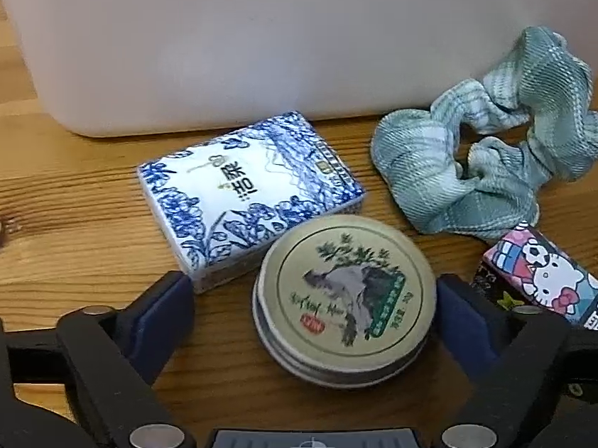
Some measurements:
> Set the gripper width for the round tin: how wide is it in inches?
About 1.8 inches, judging by the image.
> Could you estimate how far the patterned cloth near <542, 84> is from the camera in inches?
Approximately 6.8 inches.
> Give the depth of the round tin relative to the camera. Use inches.
It's about 5.3 inches away.
